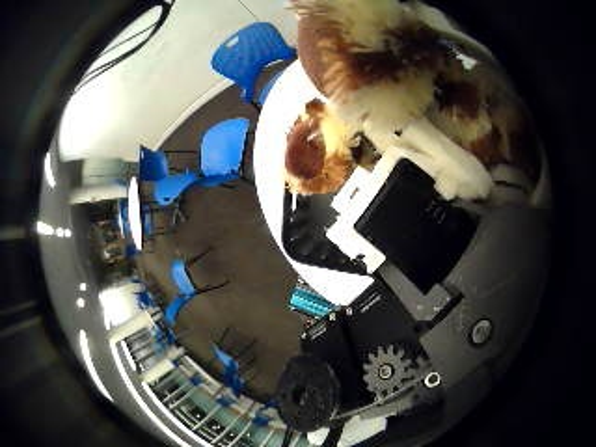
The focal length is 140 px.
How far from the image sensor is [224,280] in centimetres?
175.4

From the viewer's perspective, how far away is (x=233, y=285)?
5.599 feet

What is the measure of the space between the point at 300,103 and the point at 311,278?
53.7 centimetres

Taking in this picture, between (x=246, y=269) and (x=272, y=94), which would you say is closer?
(x=272, y=94)

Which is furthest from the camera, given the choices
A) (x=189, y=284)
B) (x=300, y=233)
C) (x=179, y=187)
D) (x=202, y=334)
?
(x=202, y=334)

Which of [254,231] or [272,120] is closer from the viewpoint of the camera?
[272,120]

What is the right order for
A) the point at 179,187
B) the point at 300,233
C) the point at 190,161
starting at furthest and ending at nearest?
the point at 190,161 → the point at 179,187 → the point at 300,233

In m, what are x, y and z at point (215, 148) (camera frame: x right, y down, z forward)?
(-0.579, -0.520, 0.866)

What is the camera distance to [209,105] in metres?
1.592

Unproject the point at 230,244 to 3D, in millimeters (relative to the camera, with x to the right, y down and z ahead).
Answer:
(-805, 312, 1637)

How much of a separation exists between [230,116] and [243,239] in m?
1.595

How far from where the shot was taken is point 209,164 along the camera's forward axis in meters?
0.896

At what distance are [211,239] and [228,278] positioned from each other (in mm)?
582

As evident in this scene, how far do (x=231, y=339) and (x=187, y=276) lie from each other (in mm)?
1728

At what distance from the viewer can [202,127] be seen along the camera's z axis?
5.471 ft

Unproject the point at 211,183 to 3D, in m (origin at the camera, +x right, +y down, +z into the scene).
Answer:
(-0.471, -0.205, 0.708)

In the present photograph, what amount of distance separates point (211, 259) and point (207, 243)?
0.248 meters

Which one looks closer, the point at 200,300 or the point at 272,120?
the point at 272,120

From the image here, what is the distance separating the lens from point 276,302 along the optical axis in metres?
1.509

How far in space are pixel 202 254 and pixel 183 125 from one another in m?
2.441

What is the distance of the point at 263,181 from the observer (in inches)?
16.57

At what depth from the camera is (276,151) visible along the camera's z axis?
0.395 metres

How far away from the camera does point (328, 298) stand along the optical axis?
15.48 inches
